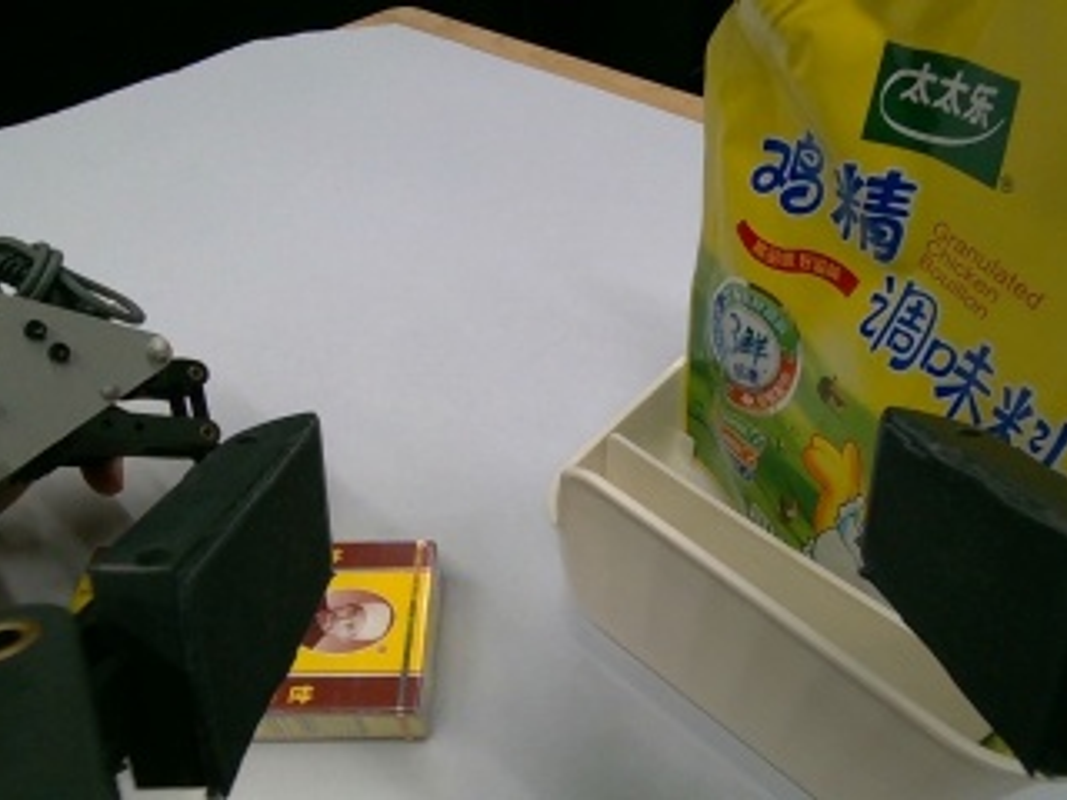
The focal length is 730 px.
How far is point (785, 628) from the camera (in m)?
0.16
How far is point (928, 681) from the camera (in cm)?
18.2
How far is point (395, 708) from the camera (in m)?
0.21
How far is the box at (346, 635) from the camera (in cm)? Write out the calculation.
True size: about 6.1 cm
Edge pixels: (346, 545), (346, 738)
Size in the image = 738 - 545 = 193 px
Depth = focal length * true size / size in the image = 730 * 6.1 / 193 = 23.1 cm
